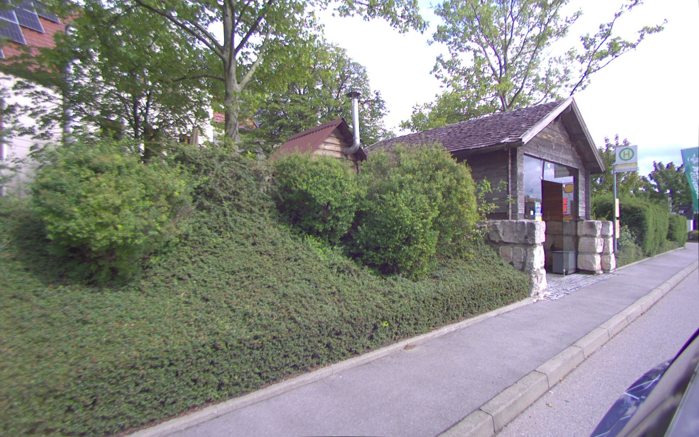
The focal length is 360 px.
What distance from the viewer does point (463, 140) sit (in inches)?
292

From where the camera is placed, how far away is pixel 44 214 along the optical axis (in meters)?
2.35

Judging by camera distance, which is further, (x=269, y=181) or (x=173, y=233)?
(x=269, y=181)

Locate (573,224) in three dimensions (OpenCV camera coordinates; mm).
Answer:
(6019, 249, 9503)

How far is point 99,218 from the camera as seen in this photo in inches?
91.6

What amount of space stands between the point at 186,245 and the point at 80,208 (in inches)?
42.0

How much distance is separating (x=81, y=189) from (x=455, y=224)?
430 cm

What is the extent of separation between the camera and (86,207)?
7.72 feet

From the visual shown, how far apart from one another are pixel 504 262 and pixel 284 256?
3996mm

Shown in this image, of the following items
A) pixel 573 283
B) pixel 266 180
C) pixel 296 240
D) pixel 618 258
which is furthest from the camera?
pixel 618 258

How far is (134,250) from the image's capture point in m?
2.56

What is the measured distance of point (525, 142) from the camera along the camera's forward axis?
22.7ft

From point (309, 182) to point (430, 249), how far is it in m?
1.70

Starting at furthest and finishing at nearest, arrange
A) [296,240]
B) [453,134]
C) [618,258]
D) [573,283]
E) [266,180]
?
[618,258]
[453,134]
[573,283]
[266,180]
[296,240]

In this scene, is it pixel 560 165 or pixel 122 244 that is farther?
pixel 560 165

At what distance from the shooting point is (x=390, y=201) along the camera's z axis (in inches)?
165

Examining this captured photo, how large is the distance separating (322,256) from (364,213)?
0.92m

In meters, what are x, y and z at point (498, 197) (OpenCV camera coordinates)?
(2.82, -0.30, 6.64)

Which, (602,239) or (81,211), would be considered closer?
(81,211)

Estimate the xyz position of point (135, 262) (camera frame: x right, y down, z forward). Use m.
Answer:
(-1.70, 0.37, 2.94)

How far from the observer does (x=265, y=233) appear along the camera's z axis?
3754 mm

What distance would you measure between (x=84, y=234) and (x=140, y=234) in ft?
1.04

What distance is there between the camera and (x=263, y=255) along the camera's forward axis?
11.8 feet
